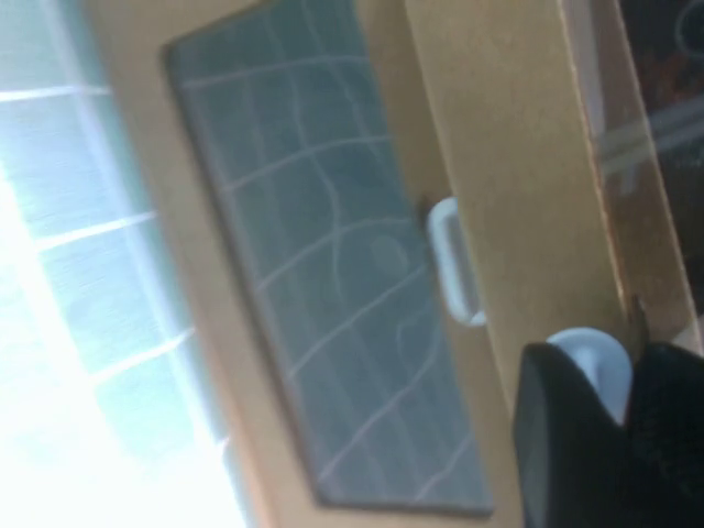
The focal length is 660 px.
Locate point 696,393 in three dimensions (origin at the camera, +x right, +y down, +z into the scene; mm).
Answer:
(50, 17, 95)

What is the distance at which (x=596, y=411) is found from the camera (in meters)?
0.09

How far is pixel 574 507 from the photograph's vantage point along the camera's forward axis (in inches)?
2.39

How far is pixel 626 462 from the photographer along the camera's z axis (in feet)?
0.24

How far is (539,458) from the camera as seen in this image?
77mm

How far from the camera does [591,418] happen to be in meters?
0.09

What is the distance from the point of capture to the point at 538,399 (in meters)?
0.09

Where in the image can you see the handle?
(583,347)

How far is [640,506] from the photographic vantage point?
2.39 inches

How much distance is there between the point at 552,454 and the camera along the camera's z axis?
75mm
